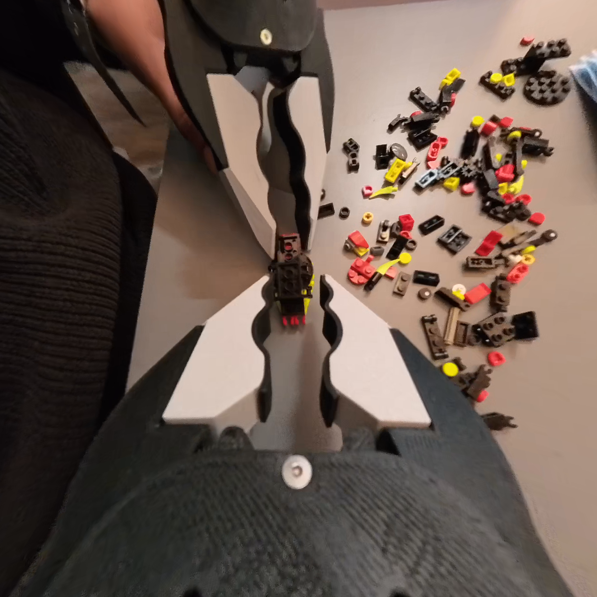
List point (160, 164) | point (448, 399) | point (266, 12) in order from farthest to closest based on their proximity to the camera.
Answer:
point (160, 164) > point (266, 12) > point (448, 399)

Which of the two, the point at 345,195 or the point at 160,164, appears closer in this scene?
the point at 345,195

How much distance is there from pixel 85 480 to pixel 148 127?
1.559m

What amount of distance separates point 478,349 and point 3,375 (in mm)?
275

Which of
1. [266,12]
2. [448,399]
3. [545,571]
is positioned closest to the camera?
[545,571]

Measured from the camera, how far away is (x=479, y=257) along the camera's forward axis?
170mm

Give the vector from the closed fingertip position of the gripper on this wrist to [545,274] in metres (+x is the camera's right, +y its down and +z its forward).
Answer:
(0.166, -0.002, 0.015)

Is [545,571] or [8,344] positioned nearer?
[545,571]

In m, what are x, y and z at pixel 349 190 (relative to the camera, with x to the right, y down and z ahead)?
(0.041, -0.087, 0.201)

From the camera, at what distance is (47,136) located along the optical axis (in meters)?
0.175

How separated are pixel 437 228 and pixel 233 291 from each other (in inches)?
6.28

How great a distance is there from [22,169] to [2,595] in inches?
9.70

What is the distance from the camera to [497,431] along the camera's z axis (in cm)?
14.8

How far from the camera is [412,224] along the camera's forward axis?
182 mm

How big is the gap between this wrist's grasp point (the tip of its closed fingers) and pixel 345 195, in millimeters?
92

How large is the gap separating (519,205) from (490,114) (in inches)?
3.45

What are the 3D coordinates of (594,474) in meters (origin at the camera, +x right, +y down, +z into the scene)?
(0.163, 0.097, 0.138)

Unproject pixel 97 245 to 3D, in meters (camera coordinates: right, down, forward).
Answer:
(-0.136, -0.036, 0.170)

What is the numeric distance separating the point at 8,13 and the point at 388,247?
0.981 ft

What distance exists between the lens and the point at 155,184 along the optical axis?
275 mm

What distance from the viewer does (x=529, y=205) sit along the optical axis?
0.182 m

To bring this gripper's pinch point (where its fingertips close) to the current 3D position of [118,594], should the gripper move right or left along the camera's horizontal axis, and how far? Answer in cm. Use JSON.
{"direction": "left", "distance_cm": 2.6}

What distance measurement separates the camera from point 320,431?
160 millimetres

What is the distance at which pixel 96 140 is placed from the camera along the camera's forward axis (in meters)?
0.212

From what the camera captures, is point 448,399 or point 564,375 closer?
point 448,399

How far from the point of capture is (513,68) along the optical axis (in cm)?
20.6

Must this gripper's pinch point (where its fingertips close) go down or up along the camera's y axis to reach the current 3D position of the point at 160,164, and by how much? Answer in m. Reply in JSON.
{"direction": "up", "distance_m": 0.586}
